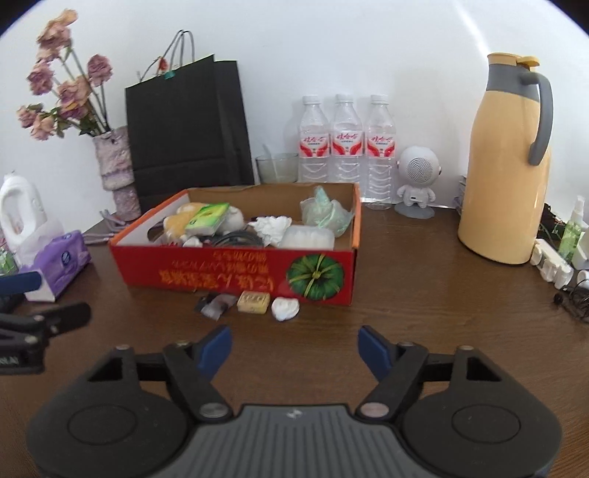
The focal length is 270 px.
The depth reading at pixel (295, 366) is 22.8 centimeters.
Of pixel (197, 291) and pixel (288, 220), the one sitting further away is pixel (288, 220).
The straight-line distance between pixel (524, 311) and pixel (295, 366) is 27.6 centimeters.
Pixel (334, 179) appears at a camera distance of 49.6 centimeters.
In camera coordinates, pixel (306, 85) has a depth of 45.2 centimeters.
